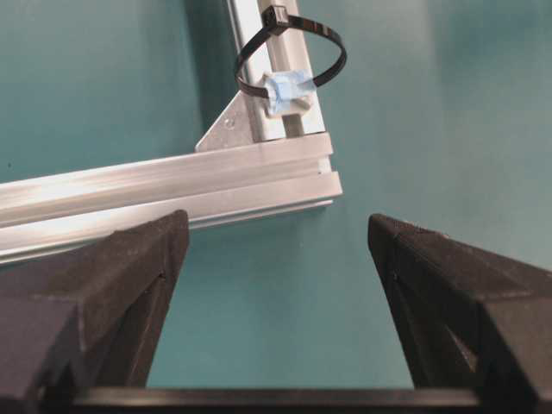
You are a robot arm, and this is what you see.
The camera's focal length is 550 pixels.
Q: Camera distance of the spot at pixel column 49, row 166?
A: 0.258 metres
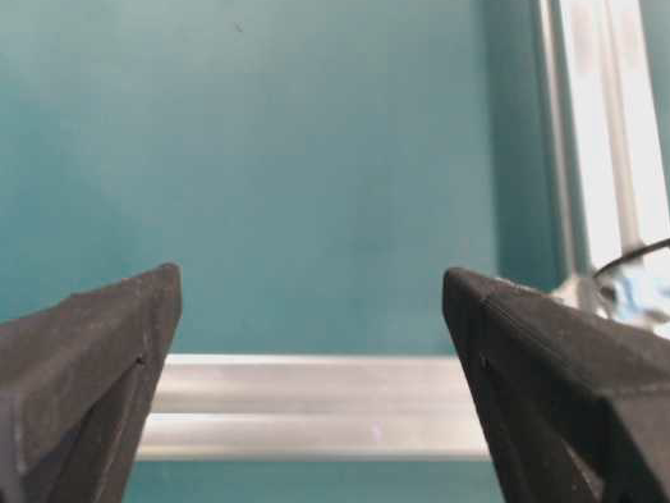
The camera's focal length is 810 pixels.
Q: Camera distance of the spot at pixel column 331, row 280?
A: 0.295 metres
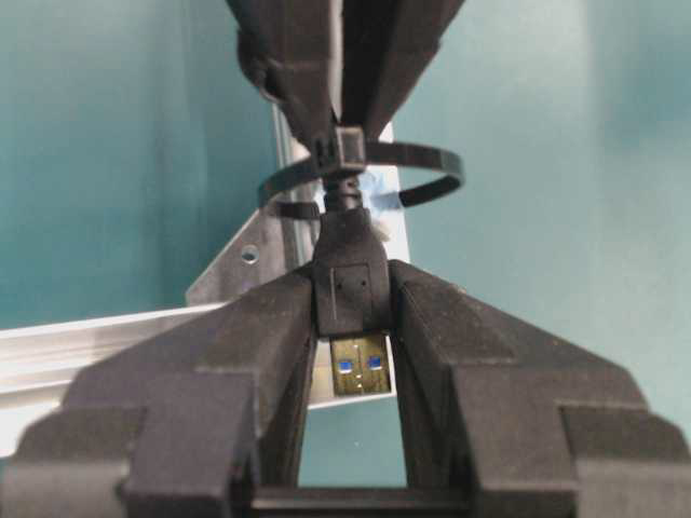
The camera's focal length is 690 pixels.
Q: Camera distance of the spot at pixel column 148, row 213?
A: 0.202 metres
